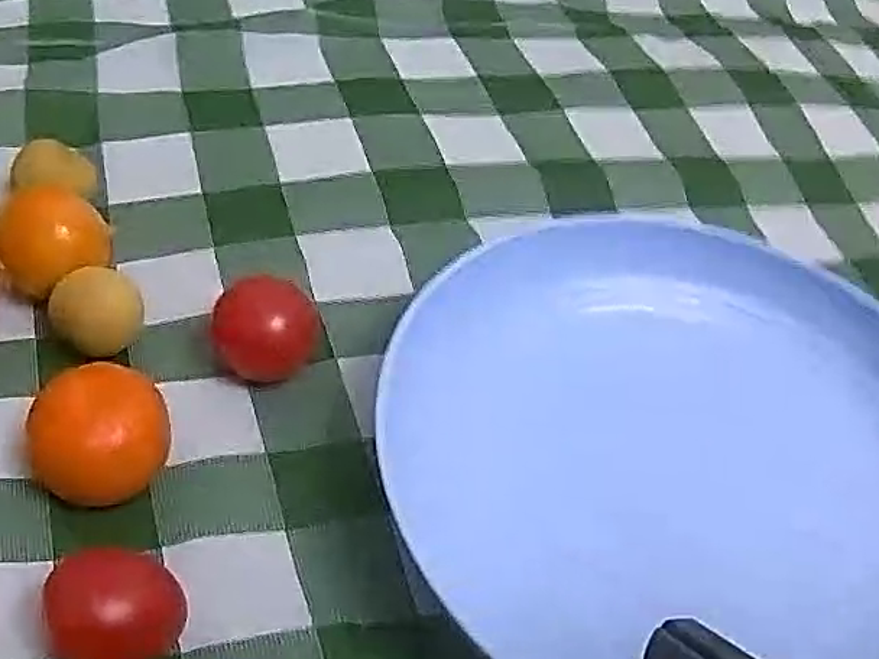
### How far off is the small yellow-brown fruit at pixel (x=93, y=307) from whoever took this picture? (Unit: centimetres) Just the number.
31.9

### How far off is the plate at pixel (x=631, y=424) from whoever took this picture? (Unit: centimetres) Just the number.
31.7

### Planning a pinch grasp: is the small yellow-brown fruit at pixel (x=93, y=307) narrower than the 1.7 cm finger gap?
No.

